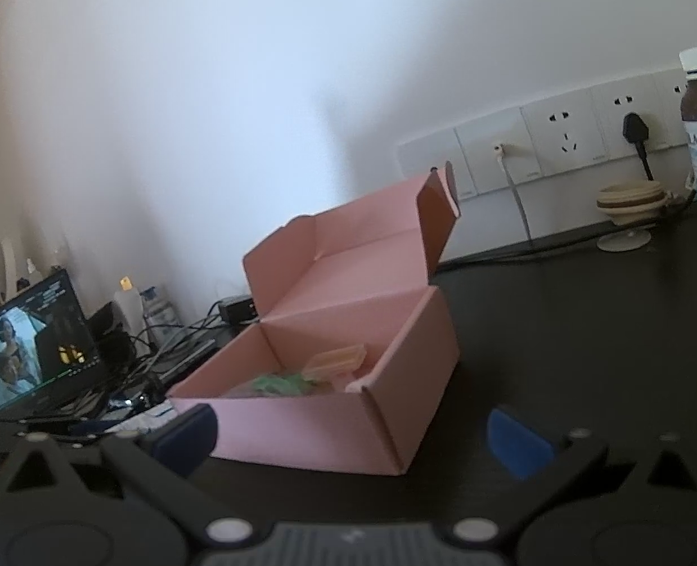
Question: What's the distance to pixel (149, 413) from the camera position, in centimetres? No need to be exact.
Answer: Roughly 41 centimetres.

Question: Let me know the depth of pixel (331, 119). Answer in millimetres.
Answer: Roughly 545 millimetres.

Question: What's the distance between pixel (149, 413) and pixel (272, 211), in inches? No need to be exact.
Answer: Roughly 14 inches.

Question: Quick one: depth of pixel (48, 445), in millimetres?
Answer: Roughly 67 millimetres.

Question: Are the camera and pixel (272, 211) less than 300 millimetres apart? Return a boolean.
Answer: False

